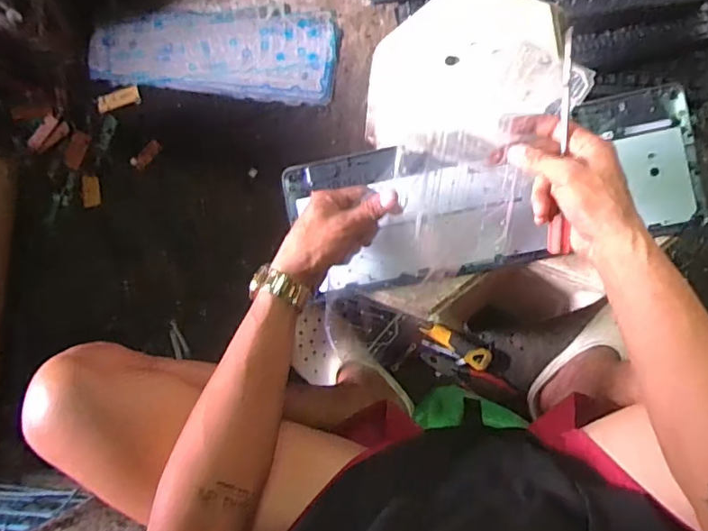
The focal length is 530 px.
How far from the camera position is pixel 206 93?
876 millimetres

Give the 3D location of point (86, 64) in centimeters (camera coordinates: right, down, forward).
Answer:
(-44.0, -32.9, 88.2)

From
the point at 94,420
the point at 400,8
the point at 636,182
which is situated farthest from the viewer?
the point at 400,8

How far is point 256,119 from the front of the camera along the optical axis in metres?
0.865

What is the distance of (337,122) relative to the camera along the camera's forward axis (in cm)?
88.2

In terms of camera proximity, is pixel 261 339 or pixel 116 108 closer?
pixel 261 339

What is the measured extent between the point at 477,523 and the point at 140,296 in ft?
2.085

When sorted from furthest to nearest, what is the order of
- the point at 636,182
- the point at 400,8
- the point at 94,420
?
the point at 400,8, the point at 636,182, the point at 94,420

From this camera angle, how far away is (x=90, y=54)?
879 millimetres

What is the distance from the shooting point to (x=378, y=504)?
0.456 m

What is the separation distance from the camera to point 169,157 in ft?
2.887

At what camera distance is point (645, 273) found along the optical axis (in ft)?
1.375

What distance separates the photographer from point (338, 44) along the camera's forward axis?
2.882 feet

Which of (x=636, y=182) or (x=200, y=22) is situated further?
(x=200, y=22)

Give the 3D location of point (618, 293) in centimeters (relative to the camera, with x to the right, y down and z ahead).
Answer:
(21.9, 2.4, 43.9)

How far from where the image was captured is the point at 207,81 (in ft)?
2.891

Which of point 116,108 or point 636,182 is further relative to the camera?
point 116,108

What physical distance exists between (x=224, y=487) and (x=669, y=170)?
547 mm

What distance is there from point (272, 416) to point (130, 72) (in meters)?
0.681

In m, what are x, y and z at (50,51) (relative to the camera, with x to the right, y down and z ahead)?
(-0.474, -0.333, 0.839)

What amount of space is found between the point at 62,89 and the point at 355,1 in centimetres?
49.4

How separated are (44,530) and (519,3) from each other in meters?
0.862

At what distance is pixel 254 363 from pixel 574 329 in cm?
53.0
